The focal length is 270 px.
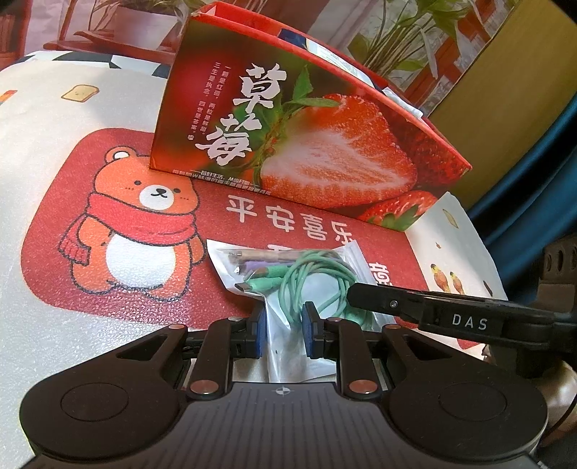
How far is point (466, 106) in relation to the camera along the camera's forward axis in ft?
1.64

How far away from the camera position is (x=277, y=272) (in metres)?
0.16

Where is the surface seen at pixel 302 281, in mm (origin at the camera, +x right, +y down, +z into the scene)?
(12, 26, 160)

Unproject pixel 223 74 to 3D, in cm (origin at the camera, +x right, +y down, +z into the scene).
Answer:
(-3.6, -10.0, 13.7)

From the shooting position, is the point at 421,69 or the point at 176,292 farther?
the point at 421,69

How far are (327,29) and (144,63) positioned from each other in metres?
0.35

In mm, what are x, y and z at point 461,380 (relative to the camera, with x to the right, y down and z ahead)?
(47, 37, 51)

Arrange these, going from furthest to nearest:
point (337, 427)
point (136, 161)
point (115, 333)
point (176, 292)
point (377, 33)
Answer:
point (377, 33), point (136, 161), point (176, 292), point (115, 333), point (337, 427)

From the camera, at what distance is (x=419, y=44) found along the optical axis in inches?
16.08

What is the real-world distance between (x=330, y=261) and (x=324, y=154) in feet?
0.27

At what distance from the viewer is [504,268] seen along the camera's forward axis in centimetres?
44.2

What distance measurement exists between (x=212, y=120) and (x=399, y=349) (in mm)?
167

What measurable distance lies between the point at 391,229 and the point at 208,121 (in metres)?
0.23

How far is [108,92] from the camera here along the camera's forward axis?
0.712 feet

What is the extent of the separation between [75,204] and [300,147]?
168 millimetres

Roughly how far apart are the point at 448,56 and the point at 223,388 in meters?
0.71

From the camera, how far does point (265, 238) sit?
19.9cm

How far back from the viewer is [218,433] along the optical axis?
42mm

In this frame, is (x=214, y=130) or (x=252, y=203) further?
(x=252, y=203)

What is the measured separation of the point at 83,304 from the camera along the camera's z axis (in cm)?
11.1

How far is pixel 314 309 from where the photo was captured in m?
0.12

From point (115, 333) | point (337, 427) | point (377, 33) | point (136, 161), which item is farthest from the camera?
point (377, 33)

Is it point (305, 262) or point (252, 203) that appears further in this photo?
point (252, 203)
